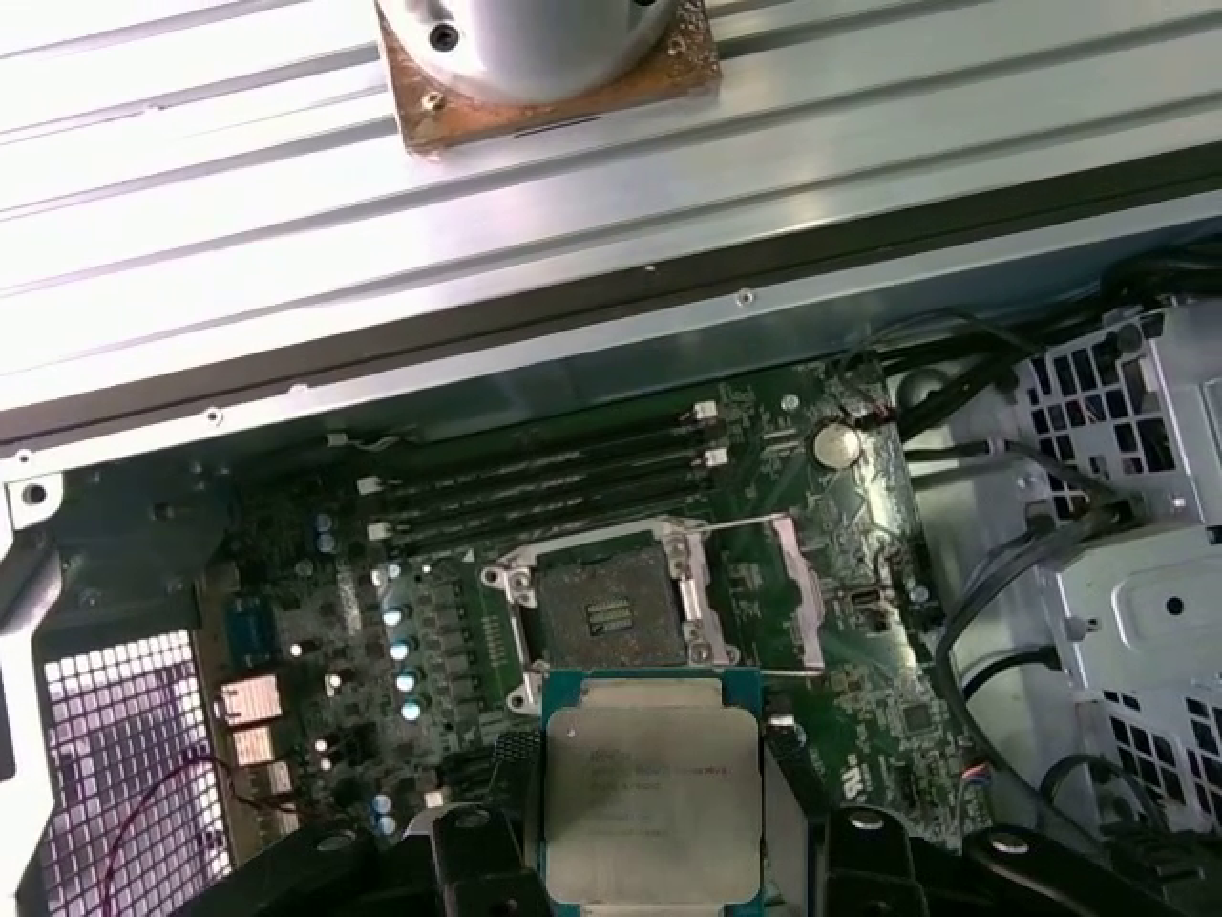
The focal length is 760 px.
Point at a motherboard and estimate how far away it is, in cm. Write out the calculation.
Pixel: (728, 524)
Opposite edges: (220, 694), (933, 596)
Span in the image = sqrt((933 - 220)^2 + (694 - 596)^2) = 720 px
True span: about 30.2 cm
Distance from the camera = focal length * true span / span in the image = 760 * 30.2 / 720 = 31.9 cm
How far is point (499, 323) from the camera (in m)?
0.190
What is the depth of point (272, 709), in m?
0.305
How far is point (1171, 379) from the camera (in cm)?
25.6
